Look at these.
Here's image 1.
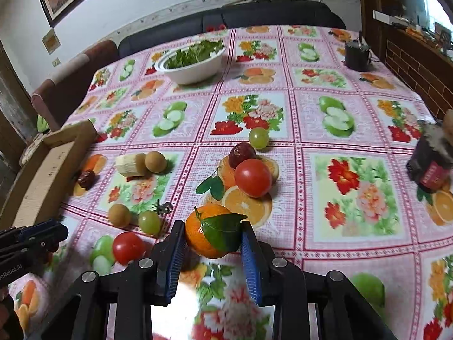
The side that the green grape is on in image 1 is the left.
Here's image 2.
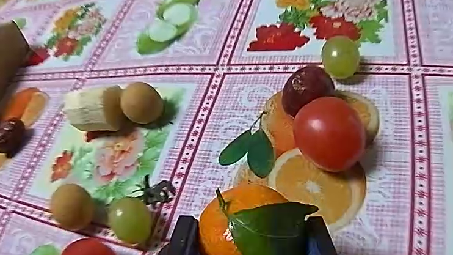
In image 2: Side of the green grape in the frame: left.
